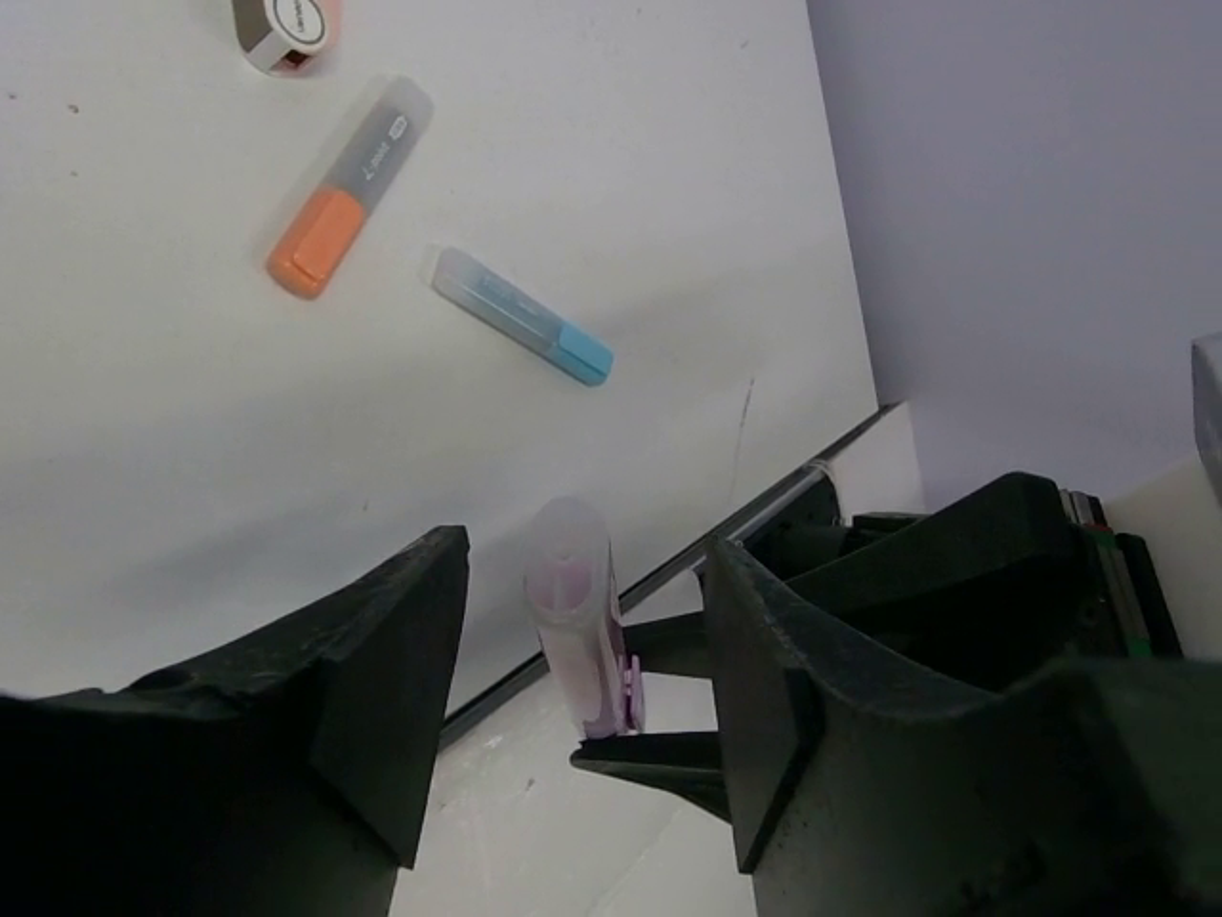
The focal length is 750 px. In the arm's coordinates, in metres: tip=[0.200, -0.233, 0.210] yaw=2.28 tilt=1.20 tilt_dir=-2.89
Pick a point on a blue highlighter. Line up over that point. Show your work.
Blue highlighter: at (520, 316)
Where the gripper would land: (204, 546)
Error right in the picture ~ 0.141 m
Error up in the picture ~ 0.119 m
Picture right, in the arm's axes = (cos(yaw), sin(yaw)) = (cos(2.28), sin(2.28)) = (-0.651, 0.759)
Picture up, in the arm's axes = (-sin(yaw), cos(yaw)) = (-0.759, -0.651)
Move = error right * picture right + error up * picture up = 0.141 * (-0.651, 0.759) + 0.119 * (-0.759, -0.651) = (-0.182, 0.030) m
Goal = tip + move = (0.200, -0.233) + (-0.182, 0.030) = (0.018, -0.203) m
Length of the move = sqrt((-0.182)**2 + 0.030**2) = 0.184 m
Lined up to begin with (within 0.02 m)? 0.184 >= 0.02, so no
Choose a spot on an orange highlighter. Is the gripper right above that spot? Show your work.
Orange highlighter: at (346, 191)
Where the gripper would land: (204, 546)
Error right in the picture ~ 0.040 m
Error up in the picture ~ 0.149 m
Picture right, in the arm's axes = (cos(yaw), sin(yaw)) = (cos(2.28), sin(2.28)) = (-0.651, 0.759)
Picture up, in the arm's axes = (-sin(yaw), cos(yaw)) = (-0.759, -0.651)
Move = error right * picture right + error up * picture up = 0.040 * (-0.651, 0.759) + 0.149 * (-0.759, -0.651) = (-0.139, -0.067) m
Goal = tip + move = (0.200, -0.233) + (-0.139, -0.067) = (0.061, -0.300) m
Length of the move = sqrt((-0.139)**2 + (-0.067)**2) = 0.154 m
Lined up (within 0.02 m)? 0.154 >= 0.02, so no
